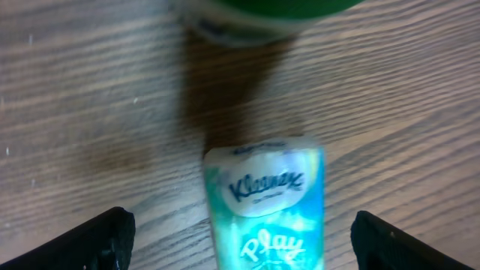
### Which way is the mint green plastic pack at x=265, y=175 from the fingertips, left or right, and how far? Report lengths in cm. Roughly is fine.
Right: 1 centimetre

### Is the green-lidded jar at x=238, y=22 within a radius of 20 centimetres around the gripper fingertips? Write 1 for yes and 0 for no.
1

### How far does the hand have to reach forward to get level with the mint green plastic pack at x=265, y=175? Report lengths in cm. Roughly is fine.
1 centimetre

